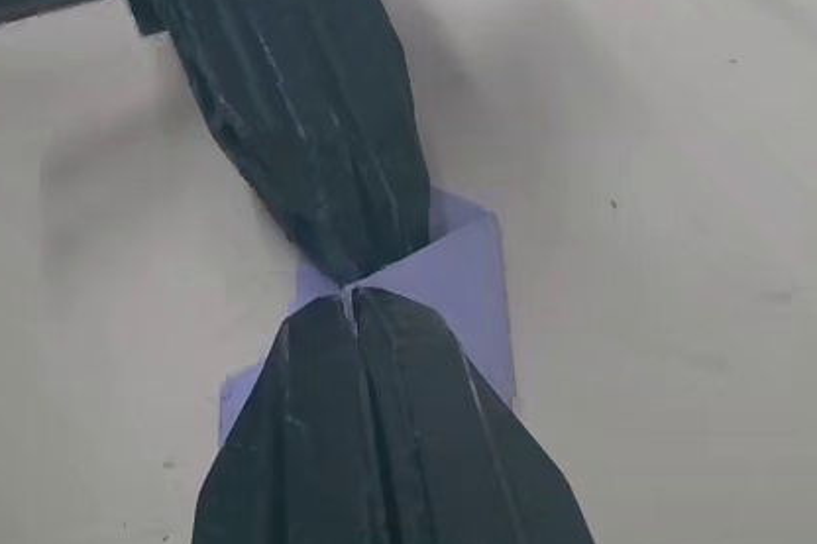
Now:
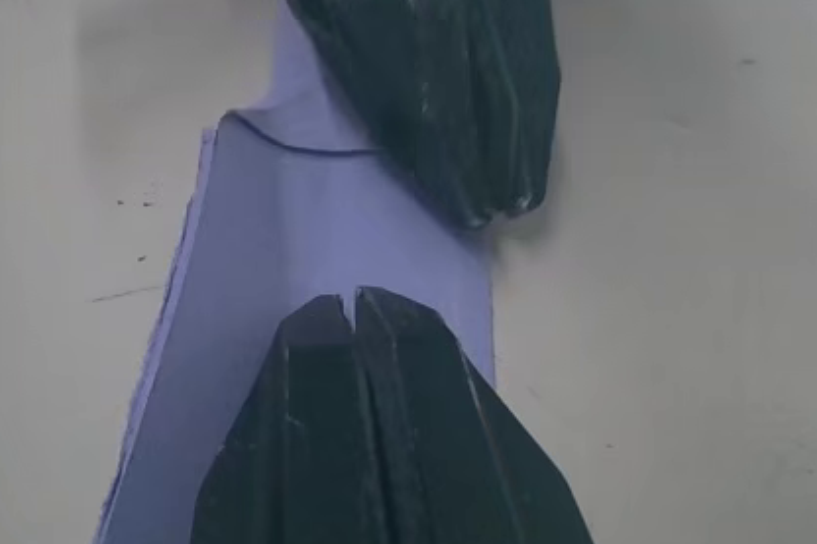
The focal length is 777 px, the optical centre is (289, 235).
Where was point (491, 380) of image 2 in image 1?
hidden
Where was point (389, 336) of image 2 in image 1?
on the gripper
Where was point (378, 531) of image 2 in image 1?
on the gripper
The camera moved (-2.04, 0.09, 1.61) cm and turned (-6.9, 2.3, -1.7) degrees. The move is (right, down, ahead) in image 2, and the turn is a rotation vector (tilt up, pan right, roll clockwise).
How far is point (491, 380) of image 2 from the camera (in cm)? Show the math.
In image 1: hidden, so can't triangulate
Estimated depth ≈ 9.9 cm
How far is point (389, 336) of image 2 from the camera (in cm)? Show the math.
In image 1: it moves with the camera, so can't triangulate
Estimated depth ≈ 7.6 cm
